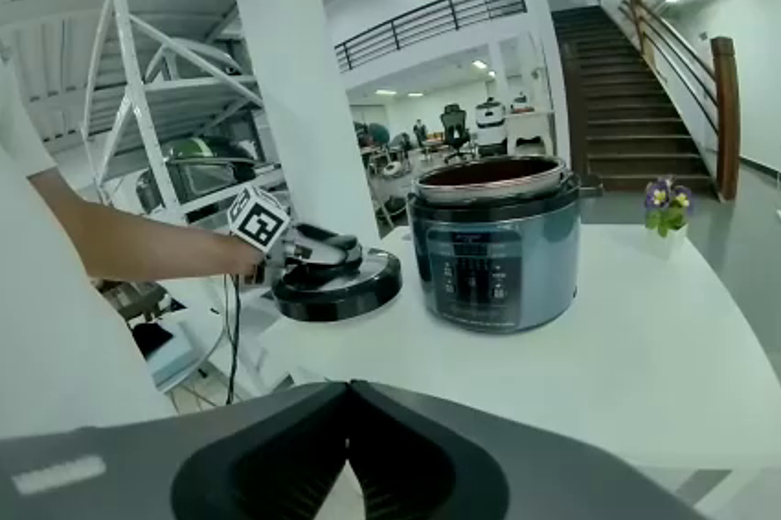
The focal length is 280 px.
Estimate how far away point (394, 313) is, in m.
0.493
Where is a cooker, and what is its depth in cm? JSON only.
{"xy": [497, 228], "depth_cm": 28.1}
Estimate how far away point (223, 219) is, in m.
1.131
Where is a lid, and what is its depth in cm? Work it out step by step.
Pixel: (305, 296)
Opposite edges: (276, 303), (399, 275)
Apparent span = √((399 − 276)² + (303 − 275)²) = 126 px
Actual span ≈ 20.7 cm
Distance = focal length × actual span / apparent span = 280 × 20.7 / 126 = 46.0 cm
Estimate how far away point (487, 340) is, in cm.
36.6
